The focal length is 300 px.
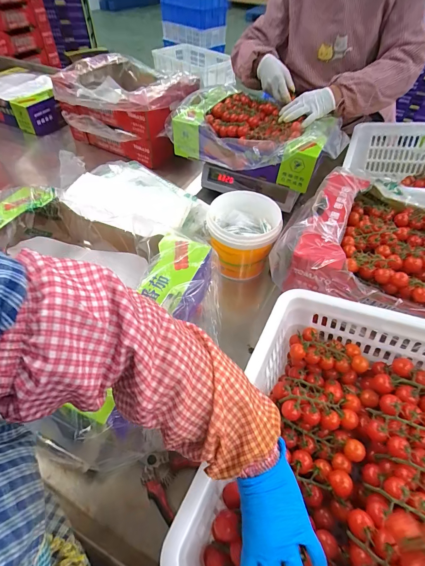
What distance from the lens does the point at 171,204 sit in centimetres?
83.3

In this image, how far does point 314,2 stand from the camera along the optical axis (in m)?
0.91

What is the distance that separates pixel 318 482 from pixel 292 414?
0.09 m

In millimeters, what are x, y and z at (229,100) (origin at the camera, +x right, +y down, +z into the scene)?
(50, -544, 897)

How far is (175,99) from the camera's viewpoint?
3.175 ft

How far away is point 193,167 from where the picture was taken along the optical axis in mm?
1058

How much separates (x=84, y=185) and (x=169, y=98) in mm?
386

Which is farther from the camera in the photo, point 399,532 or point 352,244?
point 352,244

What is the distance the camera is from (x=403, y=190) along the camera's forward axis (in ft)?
2.19

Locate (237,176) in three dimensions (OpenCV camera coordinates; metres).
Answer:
(0.074, -0.311, 0.878)

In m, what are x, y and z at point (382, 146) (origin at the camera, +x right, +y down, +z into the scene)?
(0.557, -0.448, 0.988)

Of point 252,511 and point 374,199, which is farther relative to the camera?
point 374,199

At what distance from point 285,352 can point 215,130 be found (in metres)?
0.64

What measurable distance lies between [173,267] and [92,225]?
0.21 meters

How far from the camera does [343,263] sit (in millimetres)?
502

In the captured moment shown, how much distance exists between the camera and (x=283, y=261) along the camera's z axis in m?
0.55

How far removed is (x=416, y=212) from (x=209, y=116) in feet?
1.88

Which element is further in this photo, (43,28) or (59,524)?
(43,28)

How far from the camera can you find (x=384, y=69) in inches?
30.96

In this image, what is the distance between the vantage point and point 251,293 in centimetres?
81.6

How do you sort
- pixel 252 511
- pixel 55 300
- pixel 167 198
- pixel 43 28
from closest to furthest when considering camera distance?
pixel 55 300 → pixel 252 511 → pixel 167 198 → pixel 43 28

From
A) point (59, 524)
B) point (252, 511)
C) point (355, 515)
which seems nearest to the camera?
point (59, 524)

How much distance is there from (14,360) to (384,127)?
1149mm
